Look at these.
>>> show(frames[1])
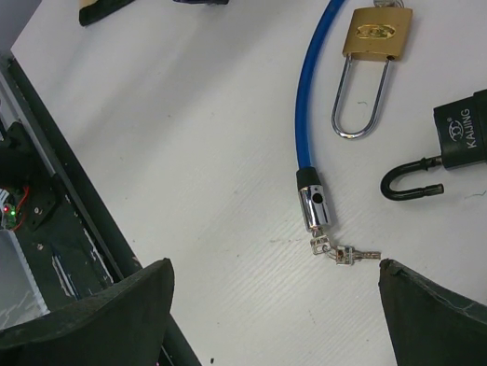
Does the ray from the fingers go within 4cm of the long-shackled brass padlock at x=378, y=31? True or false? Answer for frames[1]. false
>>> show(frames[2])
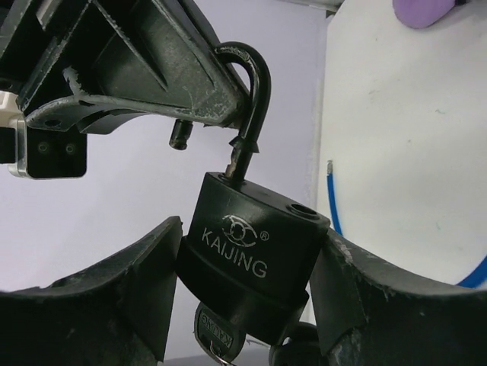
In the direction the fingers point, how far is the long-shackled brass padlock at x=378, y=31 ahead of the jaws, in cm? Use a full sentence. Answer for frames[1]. The along-axis distance from the fingertips to the long-shackled brass padlock at x=378, y=31 works out to 27.4cm.
